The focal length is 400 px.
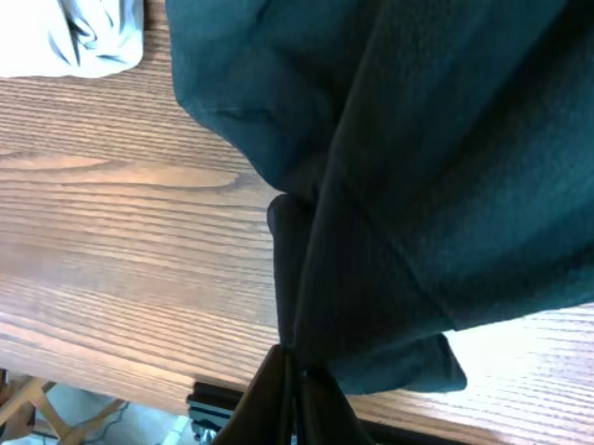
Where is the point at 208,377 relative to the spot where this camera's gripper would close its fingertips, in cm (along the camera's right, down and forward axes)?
(-7.6, 10.1, 25.2)

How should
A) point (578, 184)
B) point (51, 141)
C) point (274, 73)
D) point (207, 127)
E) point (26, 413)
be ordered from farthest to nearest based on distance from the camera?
point (26, 413) → point (51, 141) → point (207, 127) → point (274, 73) → point (578, 184)

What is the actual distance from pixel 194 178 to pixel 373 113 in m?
0.127

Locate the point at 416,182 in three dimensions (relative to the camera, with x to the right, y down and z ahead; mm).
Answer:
(50, -17, 168)

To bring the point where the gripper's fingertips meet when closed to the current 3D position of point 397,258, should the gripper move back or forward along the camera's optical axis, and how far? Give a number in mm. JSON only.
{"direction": "forward", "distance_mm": 75}

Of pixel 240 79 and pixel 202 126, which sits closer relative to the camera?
pixel 240 79

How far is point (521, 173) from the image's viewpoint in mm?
154

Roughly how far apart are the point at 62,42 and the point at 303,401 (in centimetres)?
19.2

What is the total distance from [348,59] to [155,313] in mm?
248

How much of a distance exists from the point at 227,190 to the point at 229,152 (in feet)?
0.084

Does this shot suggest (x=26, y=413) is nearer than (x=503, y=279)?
No

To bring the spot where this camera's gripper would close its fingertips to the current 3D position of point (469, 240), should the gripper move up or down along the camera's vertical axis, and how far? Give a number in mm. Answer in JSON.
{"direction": "up", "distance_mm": 27}

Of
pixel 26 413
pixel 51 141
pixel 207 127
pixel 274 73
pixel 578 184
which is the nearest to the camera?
pixel 578 184

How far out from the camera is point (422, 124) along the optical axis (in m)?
0.164

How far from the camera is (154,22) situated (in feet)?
0.684

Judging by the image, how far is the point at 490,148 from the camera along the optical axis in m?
0.156

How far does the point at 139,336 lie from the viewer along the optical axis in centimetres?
34.5

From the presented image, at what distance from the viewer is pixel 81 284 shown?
332mm

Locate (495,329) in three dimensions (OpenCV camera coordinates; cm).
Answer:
(12.3, 6.6, 24.7)

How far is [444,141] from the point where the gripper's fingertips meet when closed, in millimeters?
113

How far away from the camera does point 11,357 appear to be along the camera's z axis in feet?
1.387

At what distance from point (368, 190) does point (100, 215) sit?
0.206 metres

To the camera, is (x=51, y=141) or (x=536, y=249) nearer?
(x=536, y=249)

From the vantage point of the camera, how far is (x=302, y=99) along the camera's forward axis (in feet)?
0.619

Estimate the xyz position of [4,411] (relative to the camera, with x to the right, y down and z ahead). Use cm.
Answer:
(-107.9, 69.6, 146.7)

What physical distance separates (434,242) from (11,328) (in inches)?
16.48

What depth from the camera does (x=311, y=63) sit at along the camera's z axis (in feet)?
0.602
